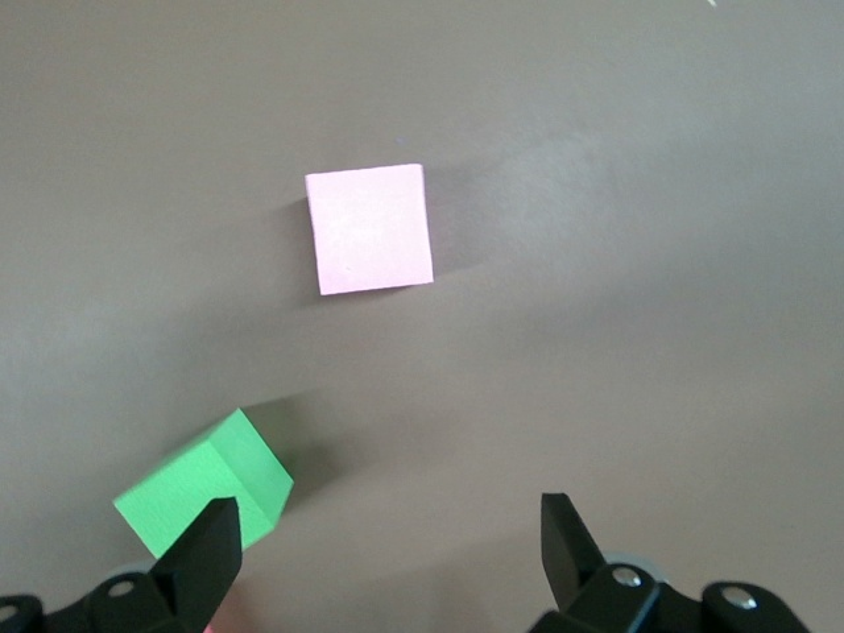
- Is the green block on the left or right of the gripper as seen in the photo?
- left
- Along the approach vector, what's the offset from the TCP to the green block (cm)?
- 10.1 cm
